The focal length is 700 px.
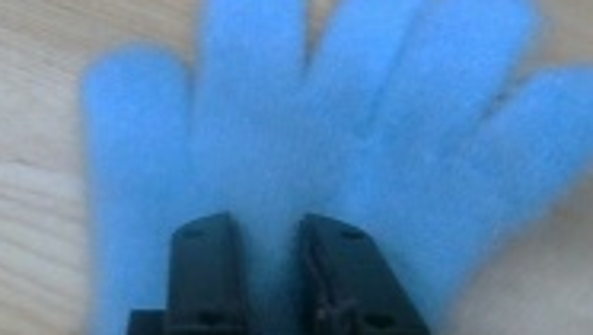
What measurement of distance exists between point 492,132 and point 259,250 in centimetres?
3.7

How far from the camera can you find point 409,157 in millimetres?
101

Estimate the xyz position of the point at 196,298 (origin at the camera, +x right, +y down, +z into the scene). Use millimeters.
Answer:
(-12, 15, 79)

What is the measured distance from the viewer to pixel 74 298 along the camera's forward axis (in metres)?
0.110

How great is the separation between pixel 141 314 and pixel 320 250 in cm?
2.4

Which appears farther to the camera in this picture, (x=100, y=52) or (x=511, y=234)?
(x=100, y=52)

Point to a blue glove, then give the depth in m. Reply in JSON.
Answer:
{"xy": [349, 103], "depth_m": 0.106}

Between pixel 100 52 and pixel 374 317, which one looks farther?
pixel 100 52

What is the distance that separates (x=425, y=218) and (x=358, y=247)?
0.012 metres

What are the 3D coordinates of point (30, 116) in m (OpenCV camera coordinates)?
(-0.051, -0.010, 0.129)

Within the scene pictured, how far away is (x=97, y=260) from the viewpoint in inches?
4.07

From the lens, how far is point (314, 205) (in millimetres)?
99

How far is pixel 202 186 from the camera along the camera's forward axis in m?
0.099

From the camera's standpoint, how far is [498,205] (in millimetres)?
99

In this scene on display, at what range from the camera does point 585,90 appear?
0.359 feet

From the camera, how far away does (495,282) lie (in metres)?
0.112

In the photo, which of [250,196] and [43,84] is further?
[43,84]
